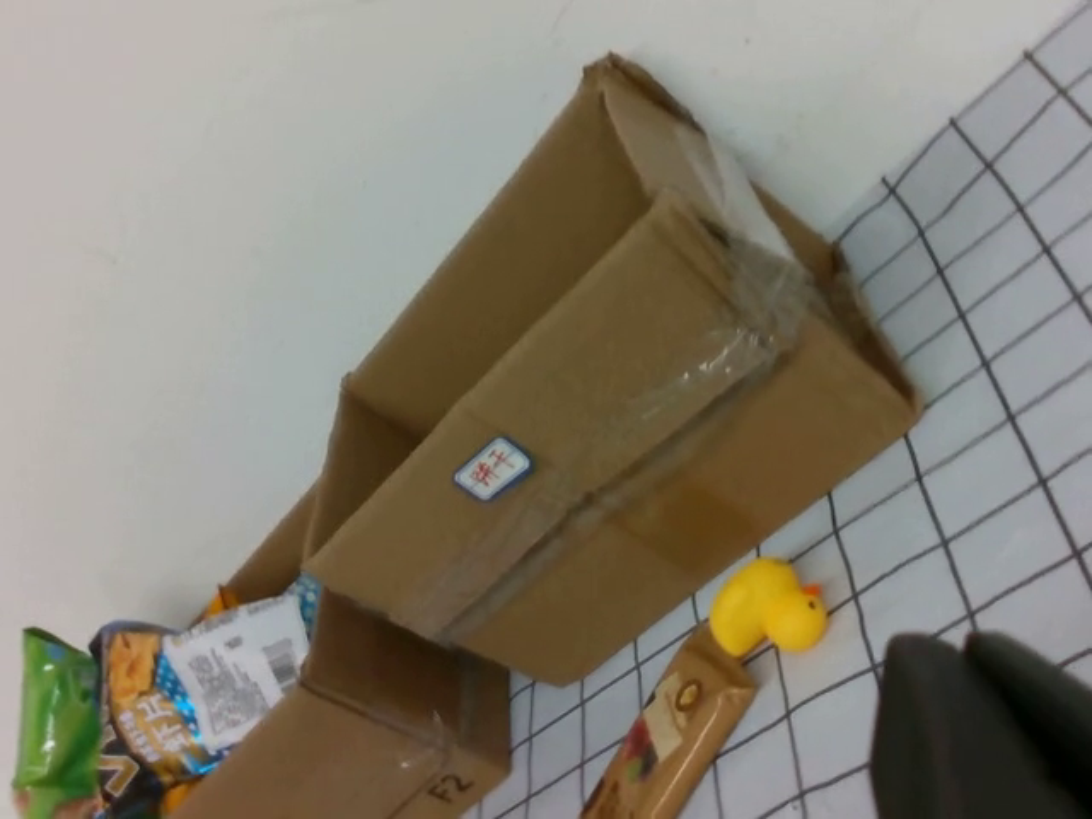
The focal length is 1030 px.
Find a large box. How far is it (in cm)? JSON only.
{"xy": [623, 384], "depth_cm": 48.0}
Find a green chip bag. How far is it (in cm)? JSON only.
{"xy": [55, 785], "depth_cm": 70.0}
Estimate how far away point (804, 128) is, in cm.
63.5
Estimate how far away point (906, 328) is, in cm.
58.3
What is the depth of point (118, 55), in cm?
55.6
